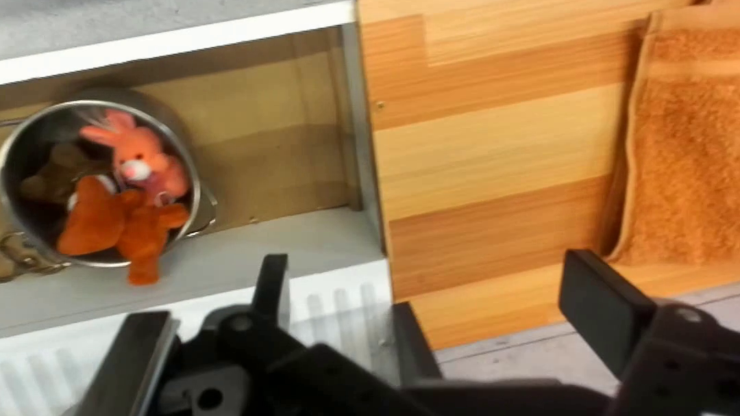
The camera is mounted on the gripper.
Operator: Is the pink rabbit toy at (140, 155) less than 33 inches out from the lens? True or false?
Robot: true
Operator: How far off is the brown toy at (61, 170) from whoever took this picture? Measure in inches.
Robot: about 13.0 inches
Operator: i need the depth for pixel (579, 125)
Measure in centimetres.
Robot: about 31.7 centimetres
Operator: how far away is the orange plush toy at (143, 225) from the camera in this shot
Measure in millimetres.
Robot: about 338 millimetres
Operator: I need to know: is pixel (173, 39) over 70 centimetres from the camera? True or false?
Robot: false
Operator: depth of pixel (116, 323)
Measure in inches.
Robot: about 12.4 inches
